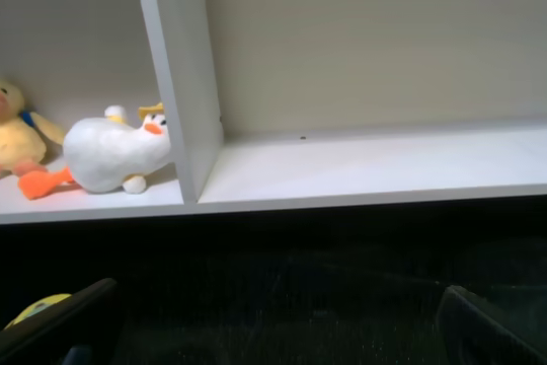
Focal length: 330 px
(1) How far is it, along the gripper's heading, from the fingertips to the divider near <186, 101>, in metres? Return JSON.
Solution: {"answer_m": 0.232}
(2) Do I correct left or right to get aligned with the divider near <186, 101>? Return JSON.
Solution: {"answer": "left"}
